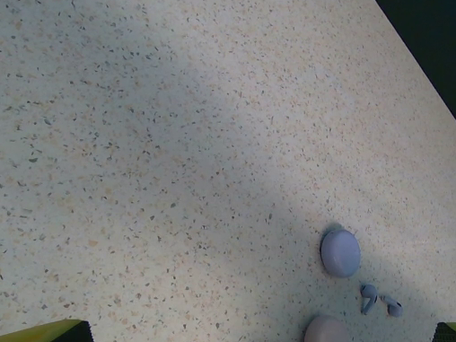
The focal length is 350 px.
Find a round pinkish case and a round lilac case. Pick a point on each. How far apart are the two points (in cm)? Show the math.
Round pinkish case: at (328, 341), depth: about 31.3 cm
Round lilac case: at (340, 251), depth: about 34.4 cm
Gap in the image plane: about 7.9 cm
Depth gap = 34.4 - 31.3 = 3.1 cm
Distance = sqrt(gap in the image plane^2 + depth gap^2) = sqrt(7.9^2 + 3.1^2) = 8.5 cm
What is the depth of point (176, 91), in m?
0.27
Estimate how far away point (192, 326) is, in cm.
25.3
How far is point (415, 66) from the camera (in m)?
0.57
